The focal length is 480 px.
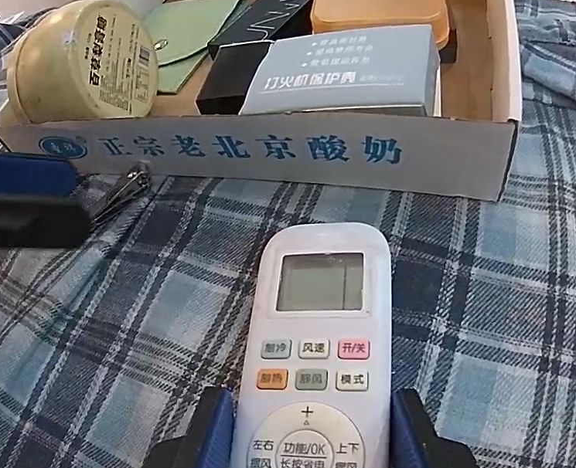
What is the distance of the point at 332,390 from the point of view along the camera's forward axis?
0.114 m

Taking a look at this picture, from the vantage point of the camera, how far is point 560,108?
0.185 m

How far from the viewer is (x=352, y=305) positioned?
5.10 inches

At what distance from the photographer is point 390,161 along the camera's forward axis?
6.29 inches

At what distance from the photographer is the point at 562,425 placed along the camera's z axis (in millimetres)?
108

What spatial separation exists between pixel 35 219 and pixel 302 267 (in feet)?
0.296

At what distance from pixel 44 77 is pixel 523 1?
27.4 centimetres

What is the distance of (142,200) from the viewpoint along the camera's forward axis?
0.652 ft

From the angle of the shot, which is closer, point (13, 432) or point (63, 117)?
point (13, 432)

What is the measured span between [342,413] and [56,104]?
0.170m

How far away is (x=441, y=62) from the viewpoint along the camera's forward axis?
8.26 inches

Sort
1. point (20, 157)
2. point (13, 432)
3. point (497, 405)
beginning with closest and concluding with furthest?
1. point (497, 405)
2. point (13, 432)
3. point (20, 157)

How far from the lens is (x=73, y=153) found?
0.206 meters

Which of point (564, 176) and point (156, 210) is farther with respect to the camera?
point (156, 210)

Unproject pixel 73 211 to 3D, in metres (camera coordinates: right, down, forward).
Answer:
(-0.073, -0.009, 0.150)

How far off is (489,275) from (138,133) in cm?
13.9

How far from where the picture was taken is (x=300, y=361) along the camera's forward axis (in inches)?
4.77

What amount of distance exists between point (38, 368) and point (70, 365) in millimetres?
16

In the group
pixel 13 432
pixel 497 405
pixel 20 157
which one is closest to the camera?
pixel 497 405

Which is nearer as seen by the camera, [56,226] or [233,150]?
[56,226]

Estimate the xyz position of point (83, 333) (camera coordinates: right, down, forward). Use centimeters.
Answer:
(-7.6, 3.6, 16.3)

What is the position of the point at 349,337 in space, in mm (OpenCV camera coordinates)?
(16, 27, 123)

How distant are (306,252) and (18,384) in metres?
0.120
